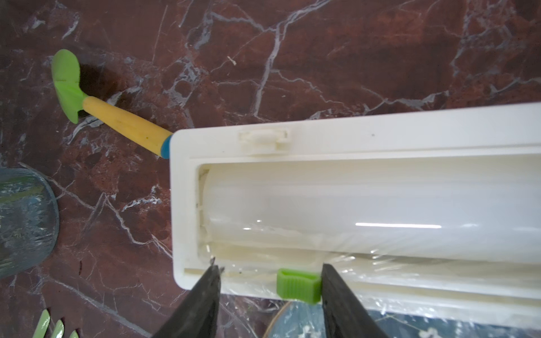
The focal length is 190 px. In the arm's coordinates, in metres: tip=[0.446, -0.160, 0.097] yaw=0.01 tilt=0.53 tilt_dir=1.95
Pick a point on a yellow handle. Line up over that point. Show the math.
Yellow handle: at (147, 134)
Going straight down, the gripper lands at: (273, 265)
Offset right in the picture ≈ -0.131 m
Offset up in the picture ≈ 0.082 m
Picture right, in the arm's axes = (cos(yaw), sin(yaw)) = (cos(0.01), sin(0.01)) = (1.000, 0.010)
Picture up, in the arm's axes = (-sin(yaw), cos(yaw)) = (-0.010, 1.000)
Move = offset right × picture right + offset up × picture up = -0.131 × (1.000, 0.010) + 0.082 × (-0.010, 1.000) = (-0.132, 0.081) m
New position = tip + move = (0.446, -0.160) + (-0.132, 0.081) = (0.314, -0.079) m
Length of the move = √((-0.132)² + 0.081²) = 0.155 m
Lined up to begin with (within 0.02 m)? 0.155 ≥ 0.02, so no
